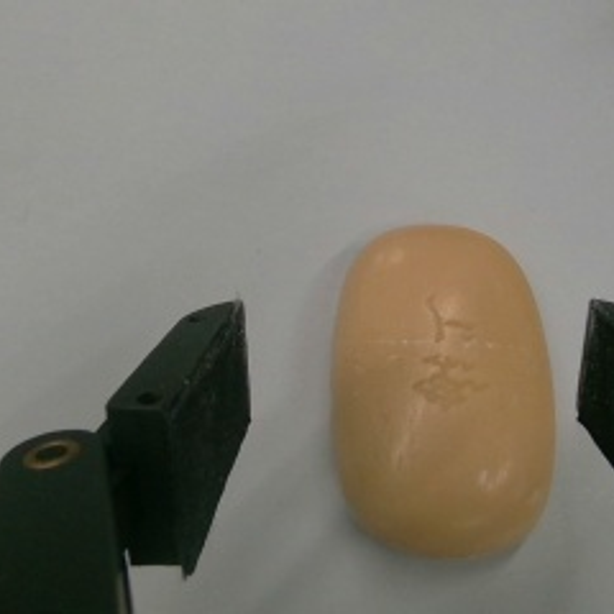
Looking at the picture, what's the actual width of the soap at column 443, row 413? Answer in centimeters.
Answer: 6 centimeters
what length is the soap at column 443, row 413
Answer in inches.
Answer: 3 inches
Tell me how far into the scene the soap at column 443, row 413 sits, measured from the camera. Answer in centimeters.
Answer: 14 centimeters
